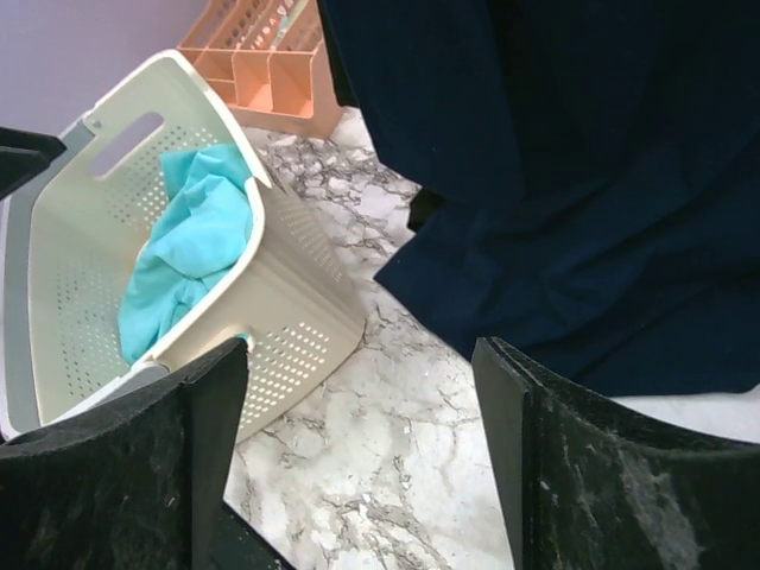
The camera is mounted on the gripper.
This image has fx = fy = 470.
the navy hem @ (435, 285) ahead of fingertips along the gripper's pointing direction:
8.1 inches
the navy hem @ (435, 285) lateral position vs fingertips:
2.4 inches to the right
